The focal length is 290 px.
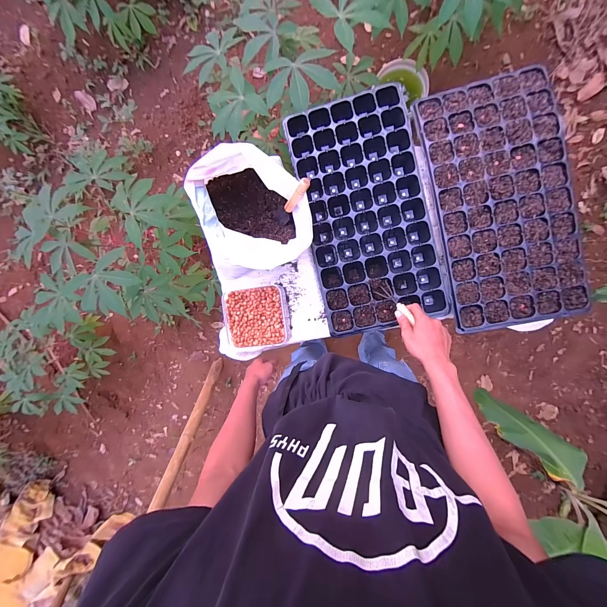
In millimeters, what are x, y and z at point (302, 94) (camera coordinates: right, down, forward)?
(-2, -526, 721)

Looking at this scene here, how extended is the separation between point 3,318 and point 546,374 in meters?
2.952

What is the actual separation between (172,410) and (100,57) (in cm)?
185.2

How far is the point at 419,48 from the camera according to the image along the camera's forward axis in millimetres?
1013

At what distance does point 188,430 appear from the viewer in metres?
1.197

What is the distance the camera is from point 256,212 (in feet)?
2.220

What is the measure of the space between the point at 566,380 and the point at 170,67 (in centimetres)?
255.3

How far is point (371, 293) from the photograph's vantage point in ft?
2.166

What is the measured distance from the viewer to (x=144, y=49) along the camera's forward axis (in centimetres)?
141.9

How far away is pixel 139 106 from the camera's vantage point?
1445 millimetres

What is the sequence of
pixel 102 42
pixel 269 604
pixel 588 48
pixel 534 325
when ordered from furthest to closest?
pixel 102 42, pixel 588 48, pixel 534 325, pixel 269 604

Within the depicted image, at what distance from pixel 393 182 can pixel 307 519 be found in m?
0.634

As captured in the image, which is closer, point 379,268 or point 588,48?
point 379,268

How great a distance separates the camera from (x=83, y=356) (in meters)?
1.318

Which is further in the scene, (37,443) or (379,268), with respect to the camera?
(37,443)

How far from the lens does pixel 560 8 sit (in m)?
1.179

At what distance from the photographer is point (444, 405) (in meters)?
0.467

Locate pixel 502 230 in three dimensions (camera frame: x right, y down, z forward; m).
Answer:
(0.430, -0.156, 0.617)

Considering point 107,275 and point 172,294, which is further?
point 172,294

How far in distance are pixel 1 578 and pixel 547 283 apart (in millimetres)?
3068

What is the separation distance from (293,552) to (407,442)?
0.214m

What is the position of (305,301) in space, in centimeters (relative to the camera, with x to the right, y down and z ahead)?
(0.5, -0.6, 72.0)

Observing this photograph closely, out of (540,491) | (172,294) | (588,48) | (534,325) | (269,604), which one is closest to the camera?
(269,604)
